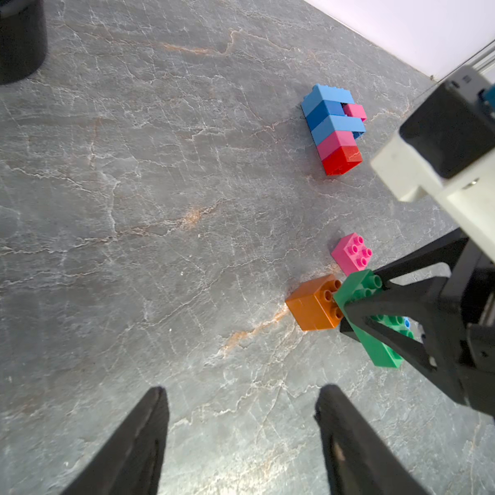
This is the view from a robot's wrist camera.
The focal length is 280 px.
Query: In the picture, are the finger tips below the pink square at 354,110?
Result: Yes.
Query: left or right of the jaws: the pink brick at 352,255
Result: Right.
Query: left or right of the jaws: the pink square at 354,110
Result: Right.
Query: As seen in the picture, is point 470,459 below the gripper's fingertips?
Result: Yes.
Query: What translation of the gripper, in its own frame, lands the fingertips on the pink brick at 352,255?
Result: 12.0 centimetres right, 5.5 centimetres down, 19.6 centimetres forward.
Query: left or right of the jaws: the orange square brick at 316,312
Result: Right.
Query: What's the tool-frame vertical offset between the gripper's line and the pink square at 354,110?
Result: 7.0 centimetres up.
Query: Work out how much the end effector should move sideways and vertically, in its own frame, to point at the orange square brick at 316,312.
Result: 6.5 centimetres right, 6.4 centimetres down.
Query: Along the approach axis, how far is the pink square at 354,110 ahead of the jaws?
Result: 32.9 centimetres.
